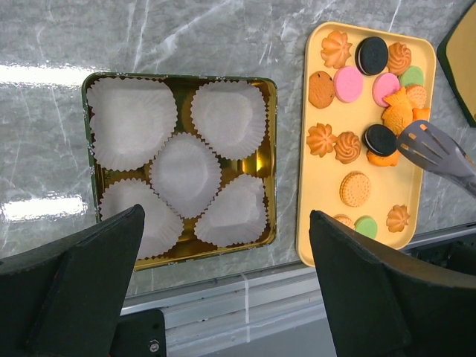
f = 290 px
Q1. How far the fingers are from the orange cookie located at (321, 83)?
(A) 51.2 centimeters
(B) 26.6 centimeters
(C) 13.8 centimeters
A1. B

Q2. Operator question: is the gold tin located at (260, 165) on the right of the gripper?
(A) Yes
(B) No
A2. A

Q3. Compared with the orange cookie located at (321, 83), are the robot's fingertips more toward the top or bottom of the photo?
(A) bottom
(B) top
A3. A

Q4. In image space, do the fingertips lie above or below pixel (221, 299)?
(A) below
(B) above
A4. B

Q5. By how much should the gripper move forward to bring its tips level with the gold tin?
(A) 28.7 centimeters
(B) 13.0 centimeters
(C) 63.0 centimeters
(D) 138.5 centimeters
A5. B

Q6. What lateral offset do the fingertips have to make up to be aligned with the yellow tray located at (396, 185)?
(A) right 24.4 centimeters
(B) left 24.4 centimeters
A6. A

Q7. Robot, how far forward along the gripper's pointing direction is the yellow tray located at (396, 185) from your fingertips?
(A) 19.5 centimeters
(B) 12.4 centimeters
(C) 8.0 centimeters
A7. A

